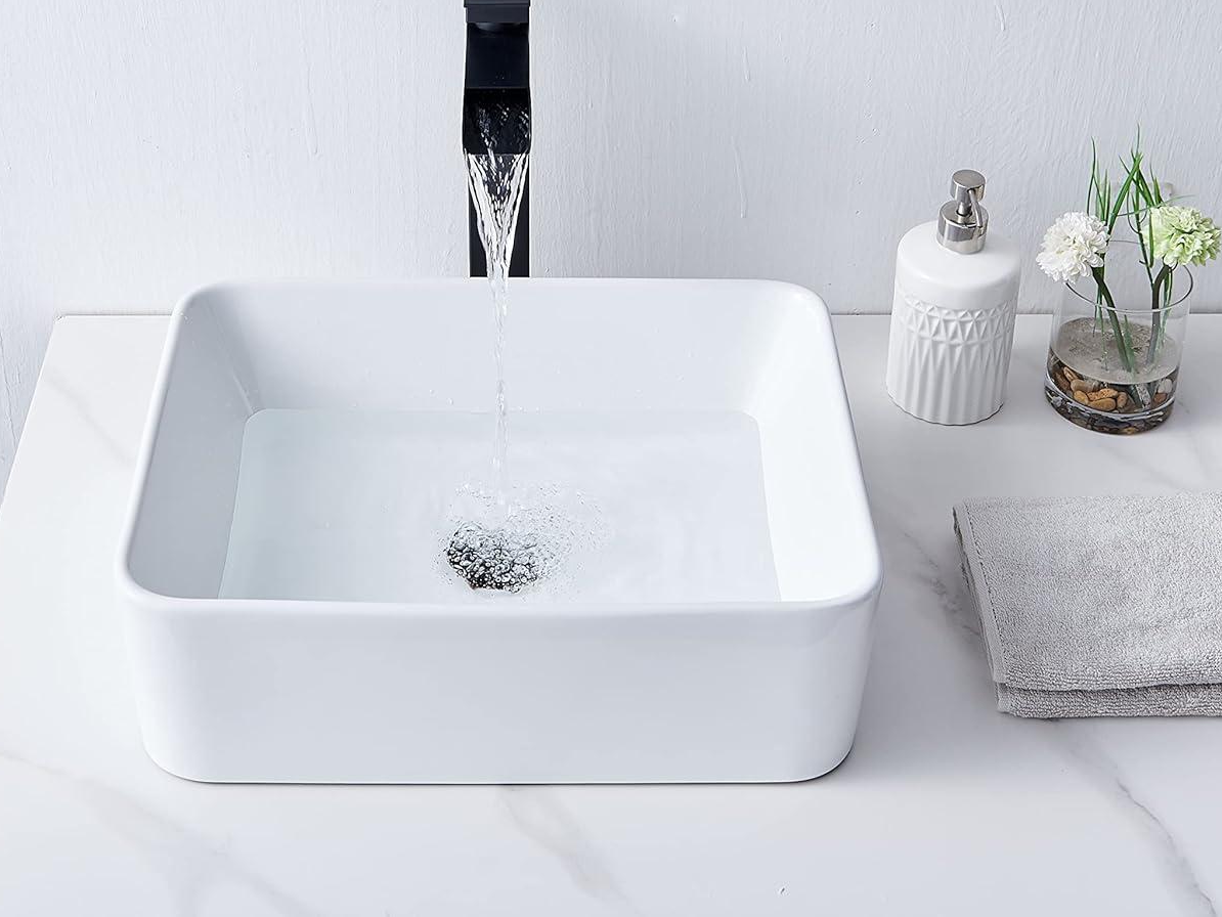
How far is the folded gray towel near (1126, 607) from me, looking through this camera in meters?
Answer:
Looks like 1.49m.
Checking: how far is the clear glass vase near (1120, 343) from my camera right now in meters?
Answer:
1.68m from the camera.
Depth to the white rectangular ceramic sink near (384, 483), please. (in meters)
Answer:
That's 1.62m.
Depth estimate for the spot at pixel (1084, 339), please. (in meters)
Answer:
It's 1.69m away.
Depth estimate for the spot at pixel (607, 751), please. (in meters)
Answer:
Depth: 1.40m.
